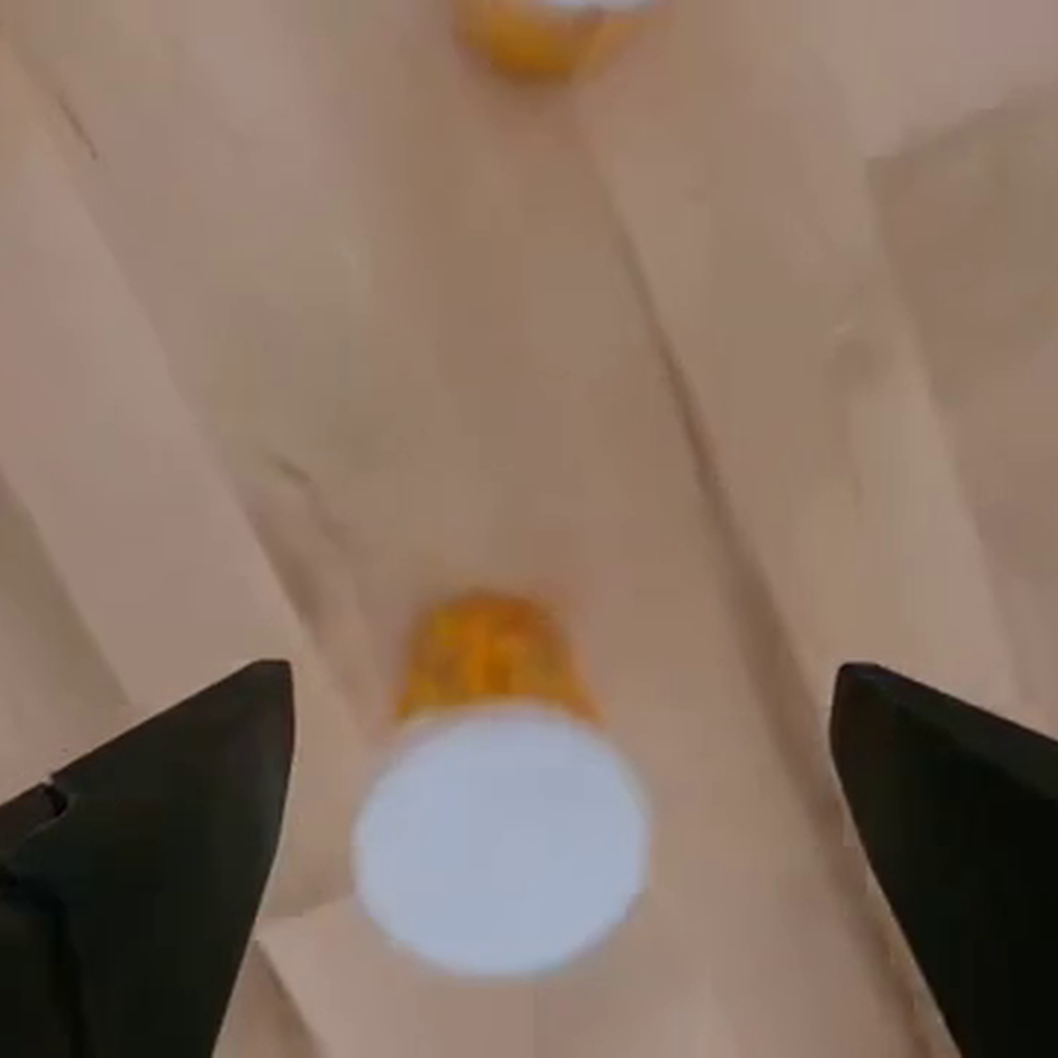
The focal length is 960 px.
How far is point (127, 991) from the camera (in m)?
0.067
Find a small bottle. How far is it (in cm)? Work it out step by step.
Pixel: (521, 45)
Endpoints: (468, 39), (621, 39)
Span in the image = 621 − 468 = 153 px
Real span ≈ 2.9 cm
Distance from the camera = focal length × real span / span in the image = 960 × 2.9 / 153 = 18.2 cm
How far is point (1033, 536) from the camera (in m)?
0.206
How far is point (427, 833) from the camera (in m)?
0.150
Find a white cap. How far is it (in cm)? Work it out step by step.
Pixel: (501, 833)
Endpoints: (386, 771), (623, 913)
Span in the image = √((623 − 386)² + (913 − 771)²) = 276 px
Real span ≈ 4.6 cm
Distance from the camera = focal length × real span / span in the image = 960 × 4.6 / 276 = 16.0 cm
